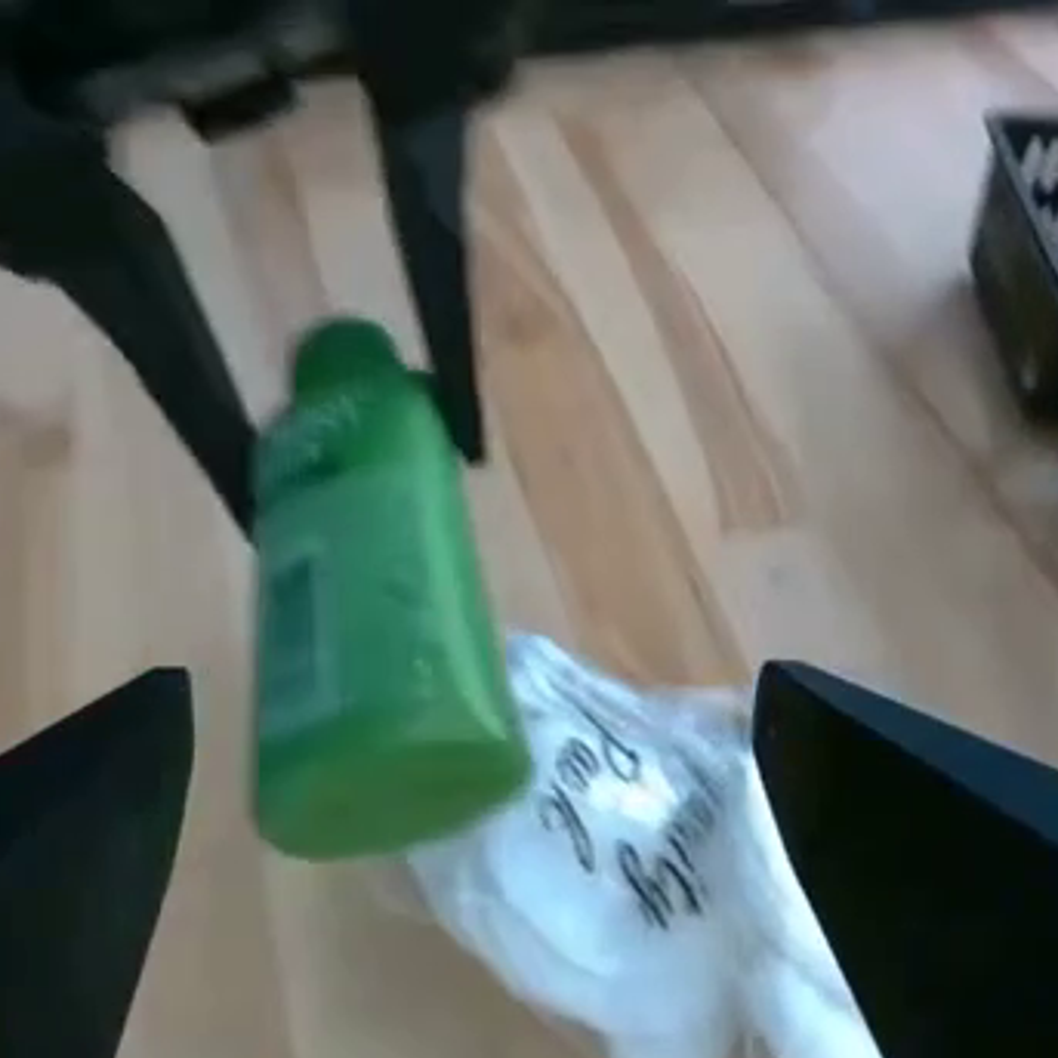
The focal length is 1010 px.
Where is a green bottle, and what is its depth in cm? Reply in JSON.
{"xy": [390, 741], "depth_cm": 11.9}
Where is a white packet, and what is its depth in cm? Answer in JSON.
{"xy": [615, 892], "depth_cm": 20.2}
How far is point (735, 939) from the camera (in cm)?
19.4
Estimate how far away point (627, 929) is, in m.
0.199
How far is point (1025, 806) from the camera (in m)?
0.071
